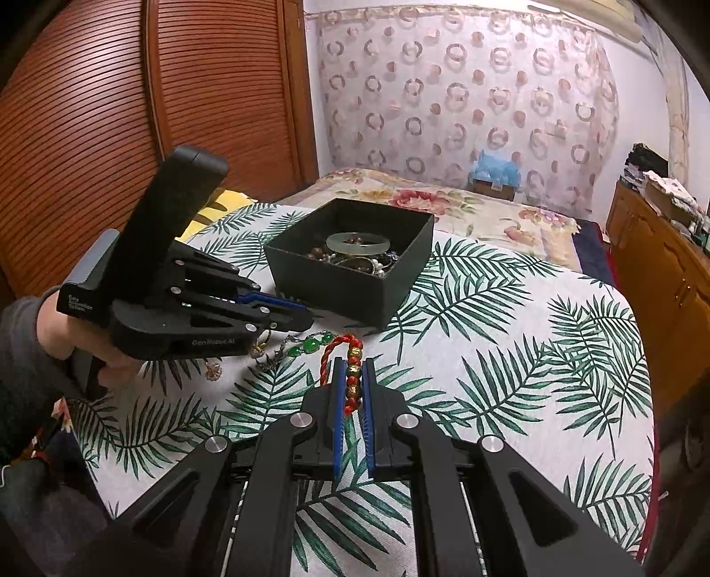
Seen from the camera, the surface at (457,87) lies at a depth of 1383mm.
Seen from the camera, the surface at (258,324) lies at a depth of 163mm.
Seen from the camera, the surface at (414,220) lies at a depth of 283mm.
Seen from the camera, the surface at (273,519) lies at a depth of 42mm.
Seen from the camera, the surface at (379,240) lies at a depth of 313mm.
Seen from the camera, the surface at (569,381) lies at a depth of 168mm.
